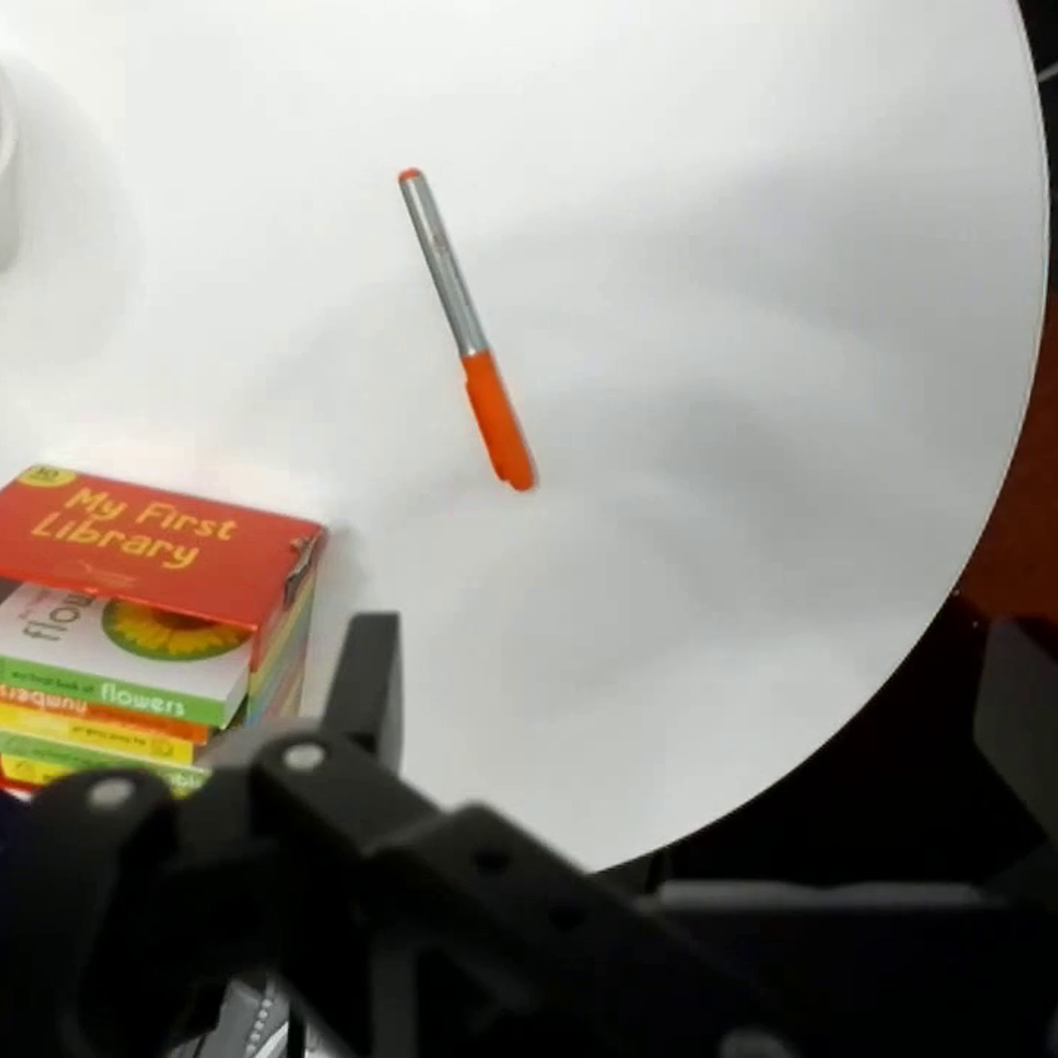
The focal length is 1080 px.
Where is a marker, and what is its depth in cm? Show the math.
Pixel: (487, 394)
Endpoints: (407, 169), (521, 489)
Span in the image = √((521 − 407)² + (489 − 169)²) = 340 px
Physical span ≈ 14.0 cm
Depth = focal length × physical span / span in the image = 1080 × 14.0 / 340 = 44.5 cm
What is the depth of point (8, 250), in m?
0.45
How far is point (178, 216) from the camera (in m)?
0.44
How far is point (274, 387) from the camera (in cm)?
47.0
